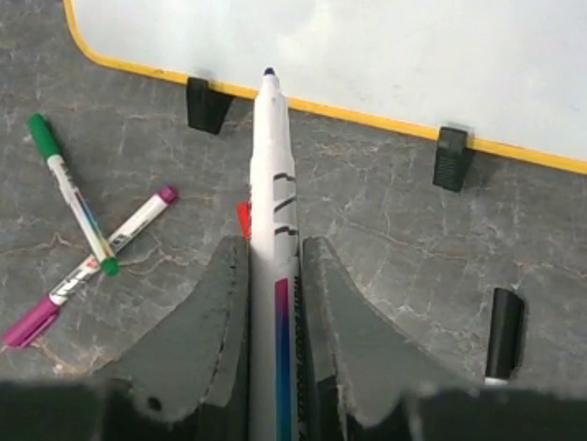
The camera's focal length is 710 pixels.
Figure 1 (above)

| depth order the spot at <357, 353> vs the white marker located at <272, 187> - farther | The white marker located at <272, 187>. |
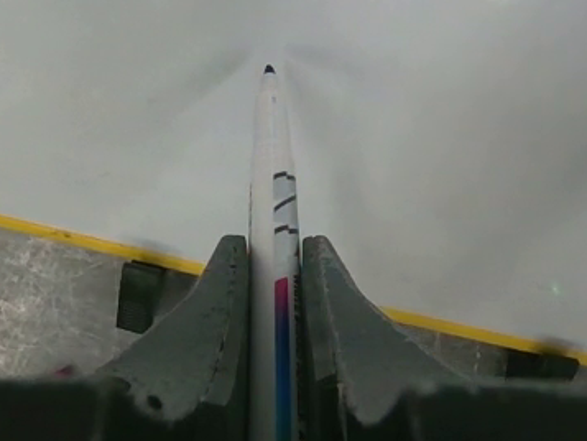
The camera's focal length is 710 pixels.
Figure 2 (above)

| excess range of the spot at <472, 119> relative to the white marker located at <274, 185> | 2 inches. |
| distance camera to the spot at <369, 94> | 8 inches. |
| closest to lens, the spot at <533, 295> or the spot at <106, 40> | The spot at <106, 40>. |
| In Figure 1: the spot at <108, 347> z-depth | 17 inches. |
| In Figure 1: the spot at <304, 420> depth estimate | 4 inches. |
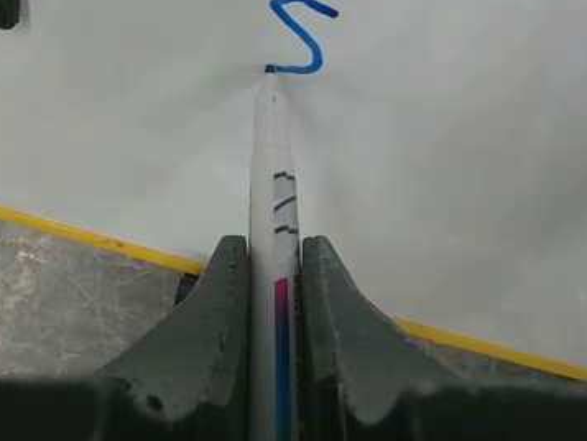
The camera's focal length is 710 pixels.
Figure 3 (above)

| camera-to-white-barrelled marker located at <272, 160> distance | 6 inches. |
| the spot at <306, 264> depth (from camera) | 5 inches. |
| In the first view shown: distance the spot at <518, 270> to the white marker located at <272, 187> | 9 inches. |
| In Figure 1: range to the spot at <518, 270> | 14 inches. |
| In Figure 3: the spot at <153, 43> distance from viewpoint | 7 inches. |
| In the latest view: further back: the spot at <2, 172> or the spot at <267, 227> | The spot at <2, 172>. |
